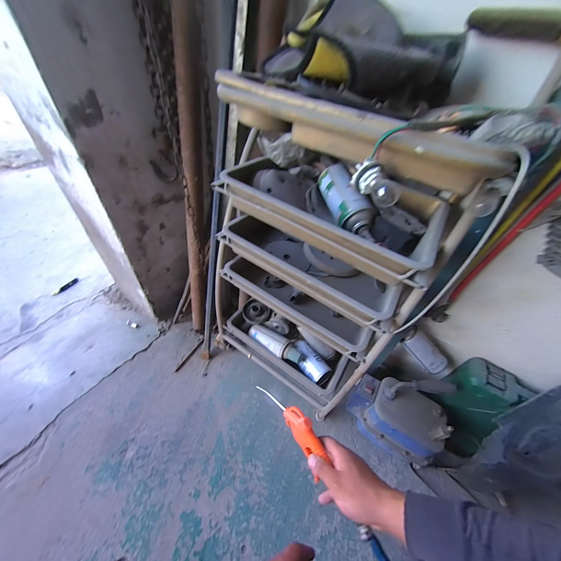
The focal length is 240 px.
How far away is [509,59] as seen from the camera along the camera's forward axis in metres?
0.336

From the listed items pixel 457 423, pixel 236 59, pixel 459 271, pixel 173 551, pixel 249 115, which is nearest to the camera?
pixel 459 271

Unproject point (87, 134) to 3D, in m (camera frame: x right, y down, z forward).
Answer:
(-0.385, -0.291, 0.470)

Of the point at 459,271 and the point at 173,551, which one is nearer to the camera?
the point at 459,271

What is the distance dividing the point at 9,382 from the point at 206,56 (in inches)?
40.89

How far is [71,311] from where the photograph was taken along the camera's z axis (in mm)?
924

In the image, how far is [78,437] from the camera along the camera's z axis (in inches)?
25.16

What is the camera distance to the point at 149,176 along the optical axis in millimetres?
604

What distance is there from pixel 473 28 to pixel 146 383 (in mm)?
1071

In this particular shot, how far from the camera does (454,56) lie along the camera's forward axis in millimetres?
317

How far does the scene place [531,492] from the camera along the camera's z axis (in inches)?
24.66

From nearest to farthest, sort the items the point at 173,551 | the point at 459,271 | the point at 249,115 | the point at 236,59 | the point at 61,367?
the point at 459,271 → the point at 249,115 → the point at 236,59 → the point at 173,551 → the point at 61,367

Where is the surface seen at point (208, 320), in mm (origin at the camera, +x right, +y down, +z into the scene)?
(-233, 130, 762)

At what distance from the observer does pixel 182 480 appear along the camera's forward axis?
60.6cm

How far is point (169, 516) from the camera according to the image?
22.03 inches

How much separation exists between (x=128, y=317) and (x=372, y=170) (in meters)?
0.986

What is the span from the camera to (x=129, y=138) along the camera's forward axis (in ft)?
1.728

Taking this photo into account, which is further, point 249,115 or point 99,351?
point 99,351

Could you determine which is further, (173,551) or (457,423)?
(457,423)

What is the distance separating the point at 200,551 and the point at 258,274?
0.641 meters

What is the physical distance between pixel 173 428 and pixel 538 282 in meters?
0.949

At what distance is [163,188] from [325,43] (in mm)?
545

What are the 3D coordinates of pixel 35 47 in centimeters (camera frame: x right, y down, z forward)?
(-38.4, -36.5, 36.9)
